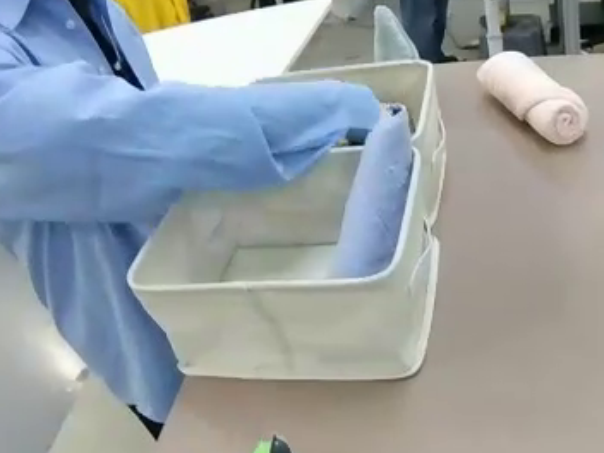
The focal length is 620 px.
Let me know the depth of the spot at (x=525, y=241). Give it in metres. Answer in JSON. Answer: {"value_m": 0.705}
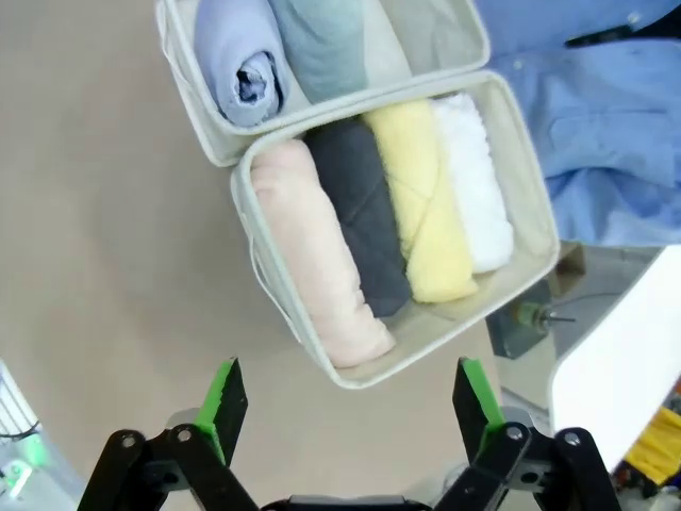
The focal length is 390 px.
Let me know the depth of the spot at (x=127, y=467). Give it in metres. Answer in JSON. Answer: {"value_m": 0.077}
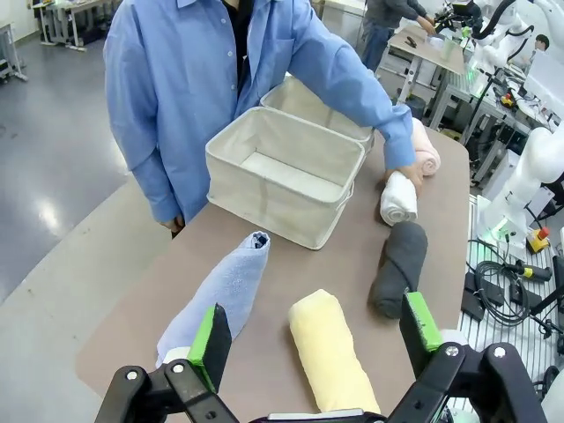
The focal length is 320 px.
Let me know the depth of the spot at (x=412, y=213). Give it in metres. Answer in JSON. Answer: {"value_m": 0.657}
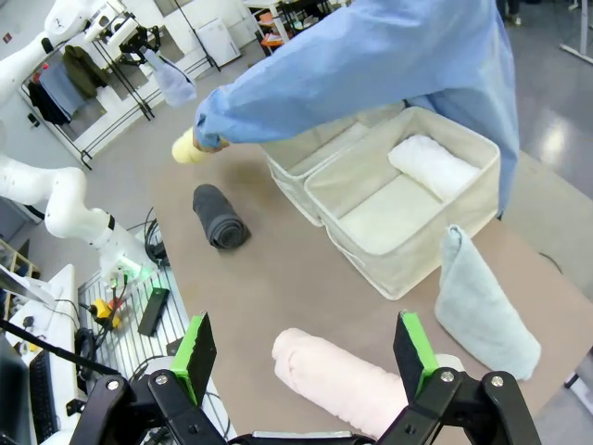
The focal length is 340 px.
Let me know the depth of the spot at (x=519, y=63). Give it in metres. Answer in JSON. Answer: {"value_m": 2.066}
